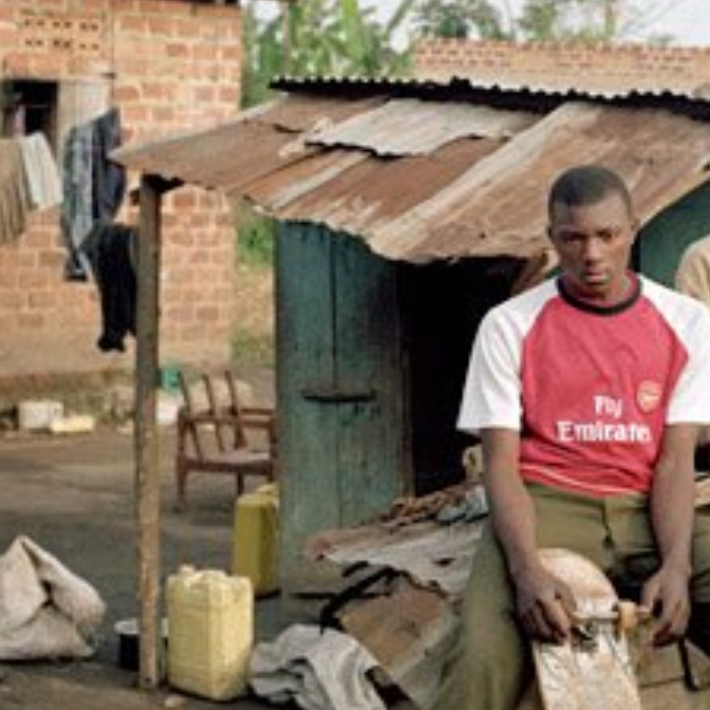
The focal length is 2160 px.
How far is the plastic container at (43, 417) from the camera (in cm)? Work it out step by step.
Opposite edges: (16, 415), (64, 415)
Physical size ≈ 35.7 cm
Size in the image = 64 - 16 = 48 px
Depth = focal length * physical size / size in the image = 2160 * 35.7 / 48 = 1606.5 cm
